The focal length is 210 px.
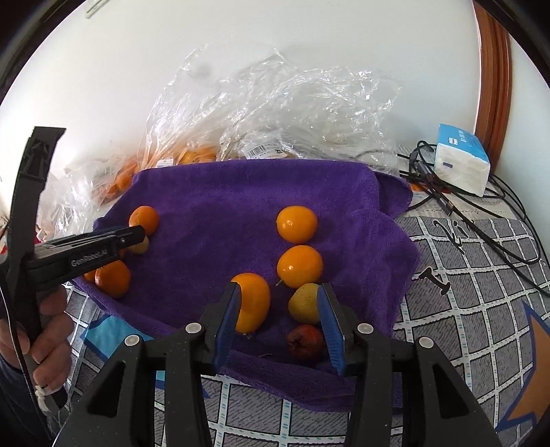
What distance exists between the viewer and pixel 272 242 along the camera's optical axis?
0.192 m

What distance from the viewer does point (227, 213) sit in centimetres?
23.0

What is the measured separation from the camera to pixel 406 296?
0.450 ft

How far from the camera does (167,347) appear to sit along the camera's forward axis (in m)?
0.065

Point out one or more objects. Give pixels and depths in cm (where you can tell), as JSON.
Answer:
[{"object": "elongated orange", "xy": [252, 302], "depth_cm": 12.9}, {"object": "yellow fruit", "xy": [305, 303], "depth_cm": 12.7}, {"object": "tissue pack", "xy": [462, 160]}]

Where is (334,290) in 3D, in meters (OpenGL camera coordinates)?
(0.042, -0.042, -0.151)

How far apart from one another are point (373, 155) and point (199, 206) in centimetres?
24.0

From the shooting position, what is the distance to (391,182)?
200 millimetres

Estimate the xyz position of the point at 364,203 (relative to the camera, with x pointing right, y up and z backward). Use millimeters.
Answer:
(73, 27, -171)

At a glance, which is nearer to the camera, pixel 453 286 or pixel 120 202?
pixel 453 286

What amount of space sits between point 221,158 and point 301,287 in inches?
8.70

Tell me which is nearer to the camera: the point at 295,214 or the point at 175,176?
the point at 295,214

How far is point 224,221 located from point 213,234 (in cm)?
2.0

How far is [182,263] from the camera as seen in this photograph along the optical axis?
190 mm

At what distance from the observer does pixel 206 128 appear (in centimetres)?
30.8

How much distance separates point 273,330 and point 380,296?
0.245ft

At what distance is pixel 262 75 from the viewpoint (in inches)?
10.41

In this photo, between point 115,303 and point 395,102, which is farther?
point 395,102
